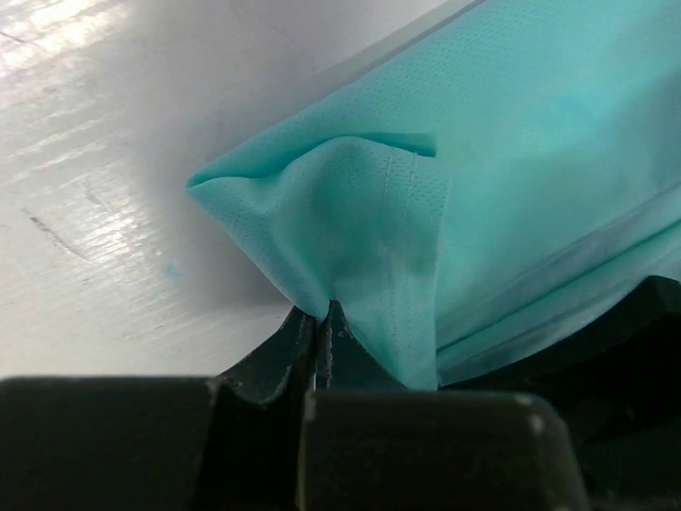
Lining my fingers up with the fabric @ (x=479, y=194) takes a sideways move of 5 cm to the right.
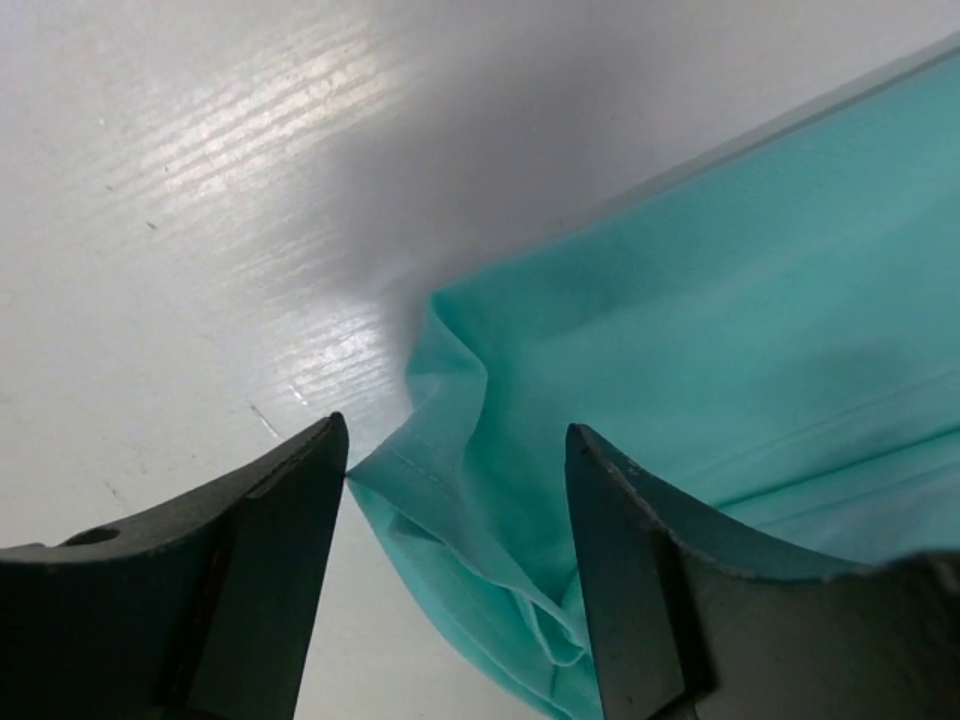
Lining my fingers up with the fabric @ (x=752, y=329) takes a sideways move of 9 cm to the right.
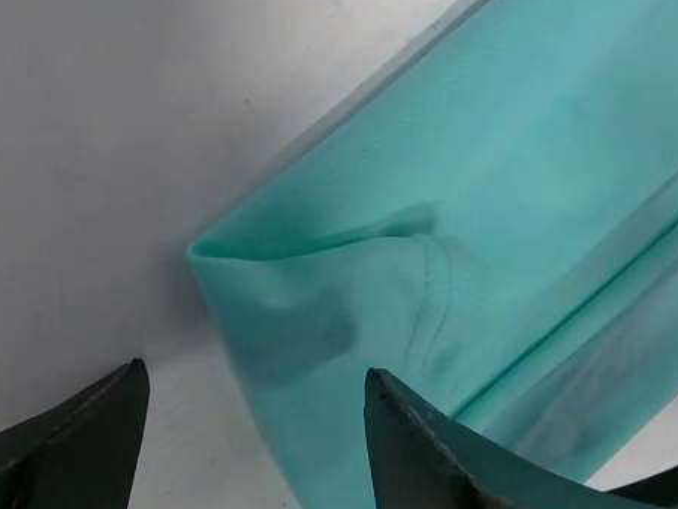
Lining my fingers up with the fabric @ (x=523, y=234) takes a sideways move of 9 cm to the right.
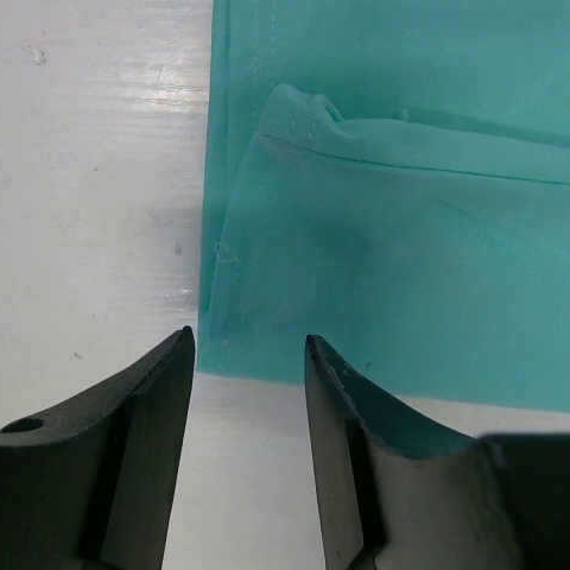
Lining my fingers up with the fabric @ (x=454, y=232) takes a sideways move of 8 cm to the right.
